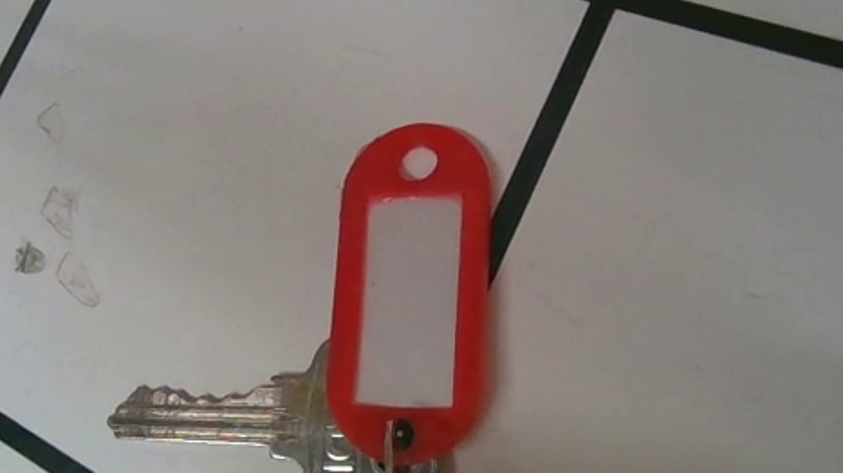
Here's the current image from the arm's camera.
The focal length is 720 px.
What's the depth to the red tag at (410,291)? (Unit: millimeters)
Roughly 100 millimeters.

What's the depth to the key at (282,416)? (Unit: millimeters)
Roughly 105 millimeters.

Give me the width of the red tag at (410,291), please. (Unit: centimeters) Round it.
Around 2 centimeters, I'd say.

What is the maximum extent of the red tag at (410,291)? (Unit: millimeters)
About 49 millimeters, I think.

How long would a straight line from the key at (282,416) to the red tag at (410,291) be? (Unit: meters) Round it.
My estimate is 0.03 meters.

